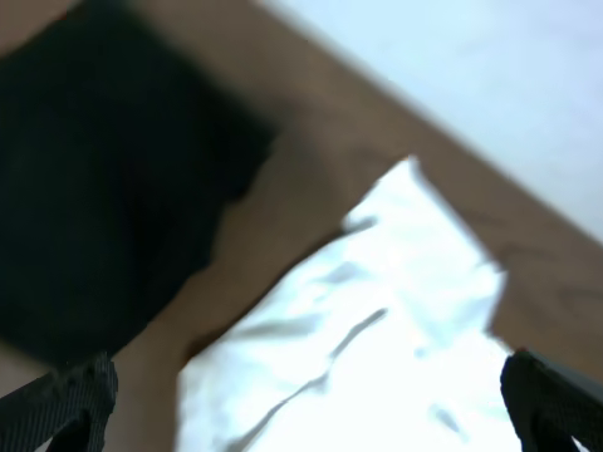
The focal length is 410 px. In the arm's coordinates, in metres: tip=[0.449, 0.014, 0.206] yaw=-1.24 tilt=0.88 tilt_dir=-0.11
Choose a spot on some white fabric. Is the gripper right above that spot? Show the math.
White fabric: pixel (353, 368)
Spot straight below the gripper: (162, 361)
Error right in the picture: about 0.154 m
Error up in the picture: about -0.004 m
Picture right, in the arm's axes = (cos(yaw), sin(yaw)) = (cos(-1.24), sin(-1.24)) = (0.325, -0.946)
Picture up, in the arm's axes = (-sin(yaw), cos(yaw)) = (0.946, 0.325)
Move = error right * picture right + error up * picture up = 0.154 * (0.325, -0.946) + (-0.004) * (0.946, 0.325) = (0.046, -0.147) m
New position = tip + move = (0.449, 0.014) + (0.046, -0.147) = (0.495, -0.133) m
Distance to move = sqrt(0.046^2 + (-0.147)^2) = 0.154 m
Lined up (within 0.02 m)? 0.154 >= 0.02, so no
